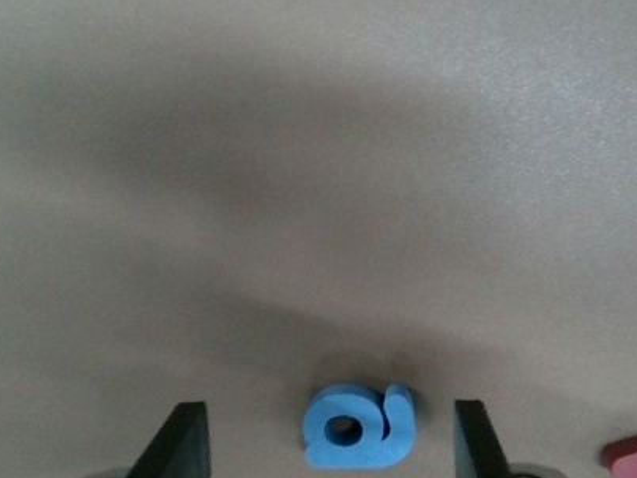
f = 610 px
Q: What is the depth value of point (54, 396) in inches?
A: Around 7.7 inches.
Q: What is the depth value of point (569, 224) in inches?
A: Around 6.6 inches.
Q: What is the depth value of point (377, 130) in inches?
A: Around 6.6 inches.
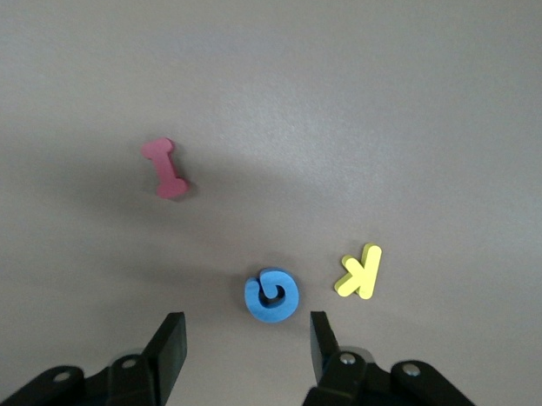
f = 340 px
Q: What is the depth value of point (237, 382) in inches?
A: Around 8.2 inches.
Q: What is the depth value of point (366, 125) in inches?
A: Around 7.7 inches.
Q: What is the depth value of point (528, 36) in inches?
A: Around 7.8 inches.
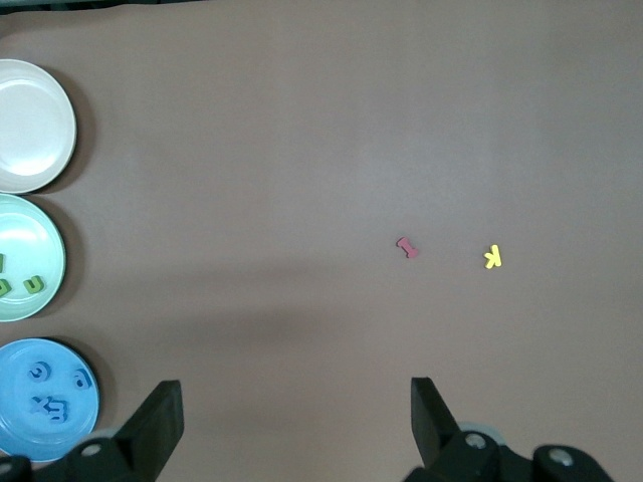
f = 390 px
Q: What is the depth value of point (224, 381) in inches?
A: Around 24.1 inches.
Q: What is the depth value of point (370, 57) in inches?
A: Around 22.6 inches.
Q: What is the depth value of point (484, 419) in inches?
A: Around 23.6 inches.
